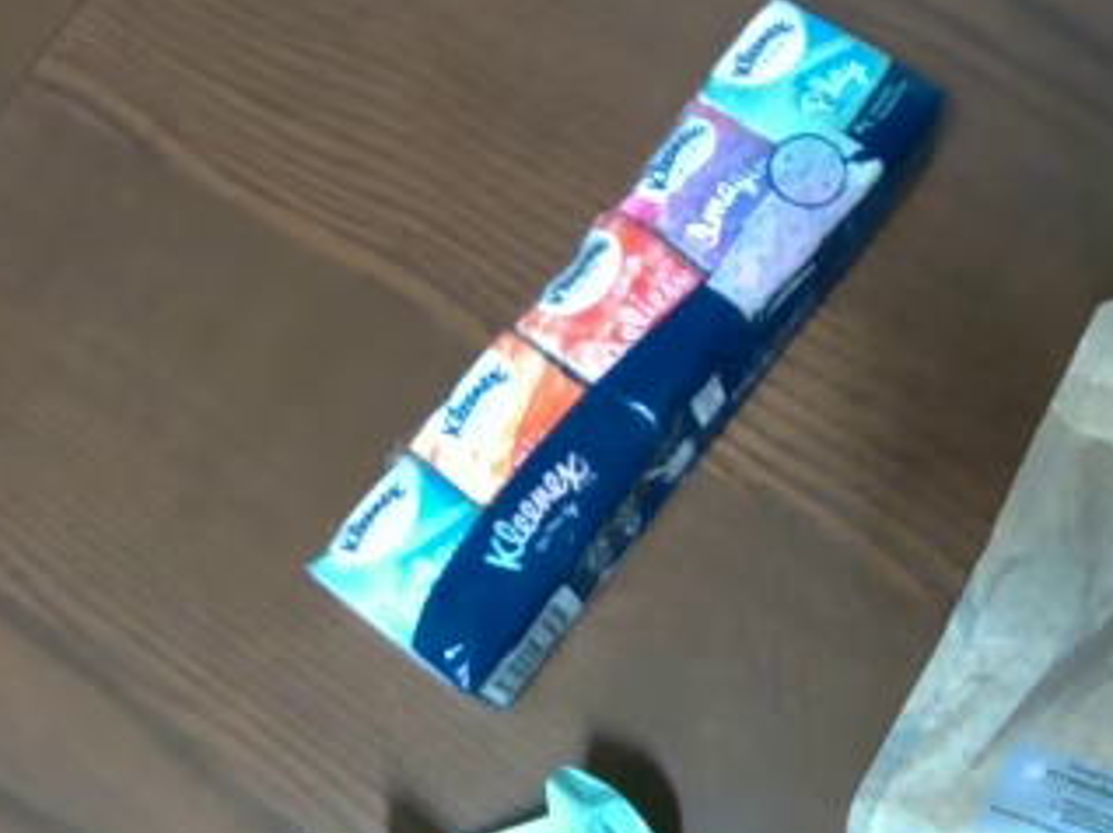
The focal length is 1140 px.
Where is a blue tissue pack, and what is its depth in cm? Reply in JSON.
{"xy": [460, 572], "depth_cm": 37.0}
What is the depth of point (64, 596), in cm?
44.9
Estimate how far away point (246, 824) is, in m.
0.422
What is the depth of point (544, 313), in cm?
38.7
